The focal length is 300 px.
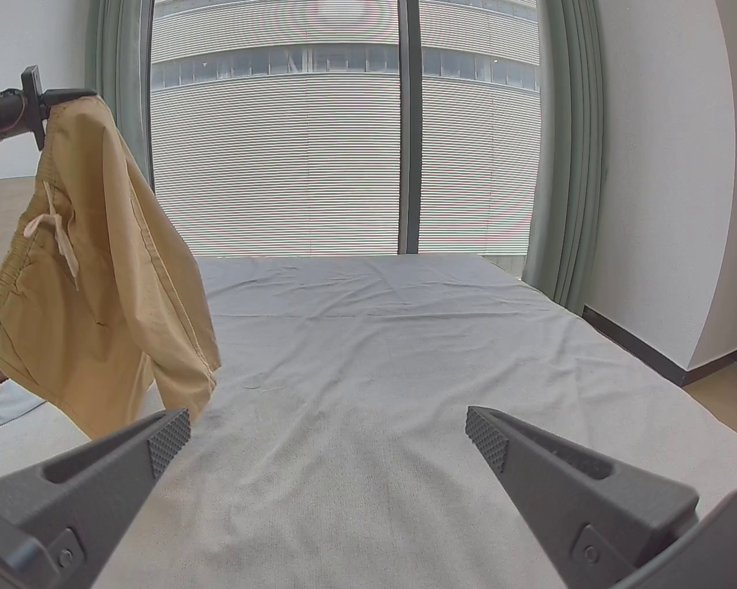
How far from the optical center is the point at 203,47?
43.42 inches

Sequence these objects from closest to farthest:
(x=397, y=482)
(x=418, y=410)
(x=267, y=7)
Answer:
1. (x=397, y=482)
2. (x=418, y=410)
3. (x=267, y=7)

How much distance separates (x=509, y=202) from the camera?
1.543 meters

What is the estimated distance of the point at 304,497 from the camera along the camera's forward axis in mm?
345

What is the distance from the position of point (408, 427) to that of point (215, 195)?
4.850 ft

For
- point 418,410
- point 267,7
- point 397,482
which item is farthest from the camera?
point 267,7

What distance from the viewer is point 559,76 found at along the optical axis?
1.190 m

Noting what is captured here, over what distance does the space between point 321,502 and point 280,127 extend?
1550 mm

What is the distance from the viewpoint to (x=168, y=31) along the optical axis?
3.354ft

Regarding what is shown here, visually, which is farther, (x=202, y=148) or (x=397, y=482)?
(x=202, y=148)

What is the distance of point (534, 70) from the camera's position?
4.245 ft

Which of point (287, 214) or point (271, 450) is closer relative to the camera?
point (271, 450)

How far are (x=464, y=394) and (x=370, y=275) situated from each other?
706mm

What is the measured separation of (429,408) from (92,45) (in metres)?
2.149

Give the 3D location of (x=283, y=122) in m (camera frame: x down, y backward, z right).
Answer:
(-0.879, -1.331, -0.419)

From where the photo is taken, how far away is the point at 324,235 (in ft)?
5.165

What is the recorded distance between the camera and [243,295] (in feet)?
3.075

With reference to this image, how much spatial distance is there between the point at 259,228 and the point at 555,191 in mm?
1605

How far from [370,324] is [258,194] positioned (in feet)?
3.442

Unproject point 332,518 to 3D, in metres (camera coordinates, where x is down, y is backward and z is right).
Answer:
(0.277, -0.321, -0.035)

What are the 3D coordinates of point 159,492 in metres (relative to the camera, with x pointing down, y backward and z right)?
(0.282, -0.308, -0.272)

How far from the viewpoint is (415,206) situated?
146.7cm

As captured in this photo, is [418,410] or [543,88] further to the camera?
[543,88]
